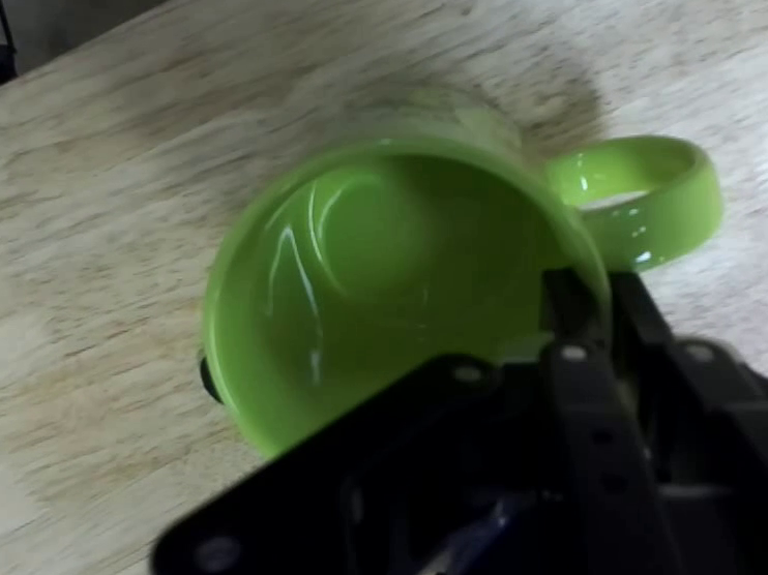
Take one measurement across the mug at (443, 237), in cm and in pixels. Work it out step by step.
Actual size ≈ 13.2 cm
Opposite edges: (202, 329), (691, 144)
Size in the image = √((691 − 202)² + (329 − 144)²) = 523 px
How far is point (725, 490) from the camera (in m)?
0.099
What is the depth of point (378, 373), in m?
0.219
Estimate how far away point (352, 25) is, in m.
0.232
